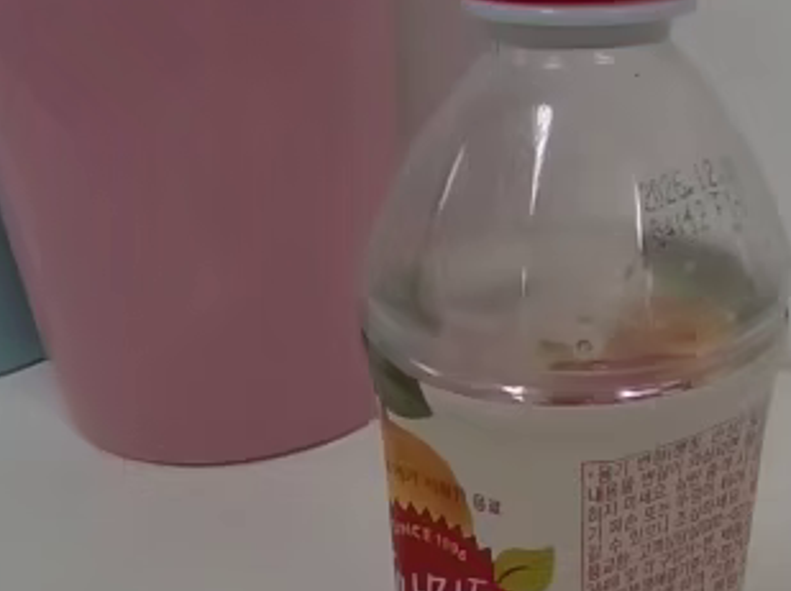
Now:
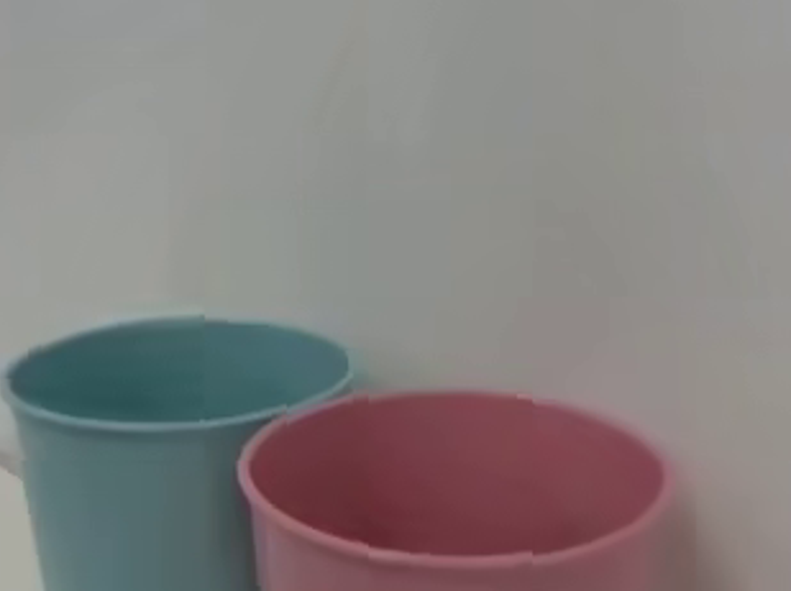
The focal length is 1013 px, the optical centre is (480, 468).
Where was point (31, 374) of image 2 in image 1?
out of view
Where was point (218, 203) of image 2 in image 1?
out of view
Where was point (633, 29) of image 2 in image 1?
out of view
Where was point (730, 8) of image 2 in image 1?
out of view
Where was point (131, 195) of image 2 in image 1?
out of view
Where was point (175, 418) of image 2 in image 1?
out of view
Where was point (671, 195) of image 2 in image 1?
out of view
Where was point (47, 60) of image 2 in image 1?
out of view
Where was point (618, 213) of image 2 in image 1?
out of view
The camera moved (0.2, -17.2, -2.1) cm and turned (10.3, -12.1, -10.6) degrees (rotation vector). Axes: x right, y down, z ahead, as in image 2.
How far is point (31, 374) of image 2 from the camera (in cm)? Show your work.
Same point in image 1: out of view, so can't triangulate
Estimated depth ≈ 48.3 cm
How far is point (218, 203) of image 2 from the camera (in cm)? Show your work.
Same point in image 1: out of view, so can't triangulate
Estimated depth ≈ 58.7 cm
